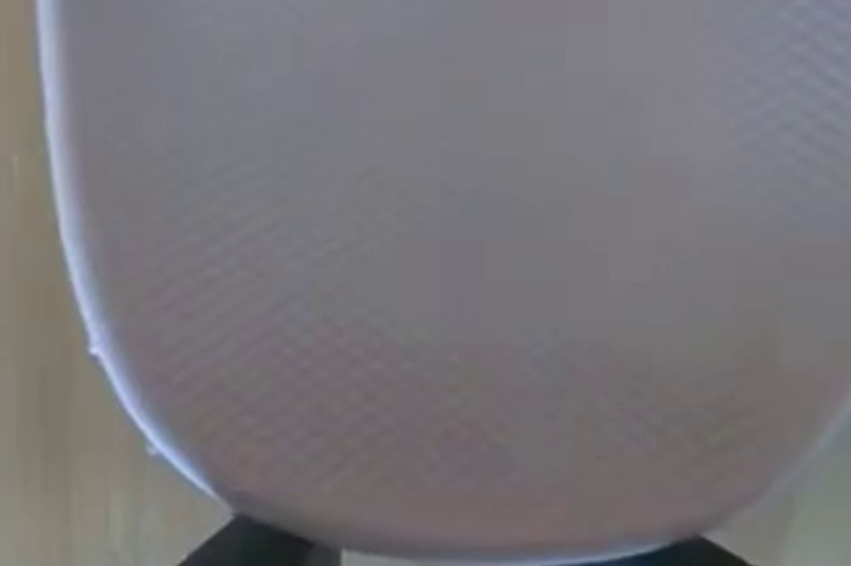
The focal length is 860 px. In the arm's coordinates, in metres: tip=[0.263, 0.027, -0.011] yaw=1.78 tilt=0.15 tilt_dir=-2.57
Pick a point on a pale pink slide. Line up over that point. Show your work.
Pale pink slide: pixel (499, 154)
Spot straight below the gripper: (440, 511)
Gap right in the image ≈ 0.002 m
Gap up in the image ≈ 0.044 m
Image right, in the arm's axes = (cos(yaw), sin(yaw)) = (cos(1.78), sin(1.78)) = (-0.208, 0.978)
Image up, in the arm's axes = (-sin(yaw), cos(yaw)) = (-0.978, -0.208)
Move = gap right · image right + gap up · image up = 0.002 · (-0.208, 0.978) + 0.044 · (-0.978, -0.208) = (-0.043, -0.007) m
New position = tip + move = (0.263, 0.027) + (-0.043, -0.007) = (0.220, 0.020) m
Length of the move = √((-0.043)² + (-0.007)²) = 0.044 m
Already lined up (within 0.02 m)? 0.044 ≥ 0.02, so no
